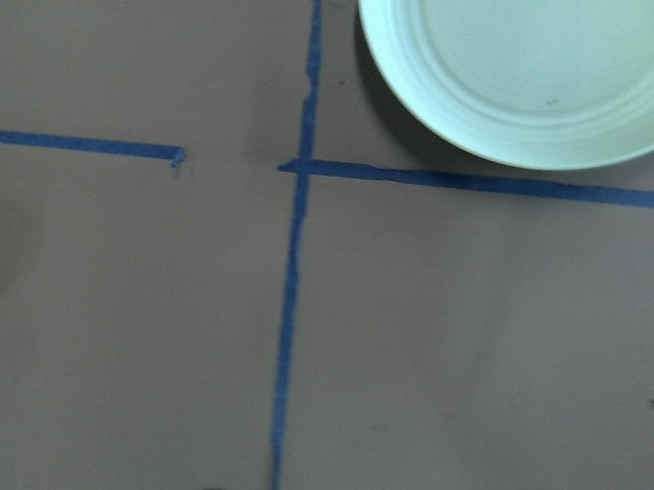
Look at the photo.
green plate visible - 1.
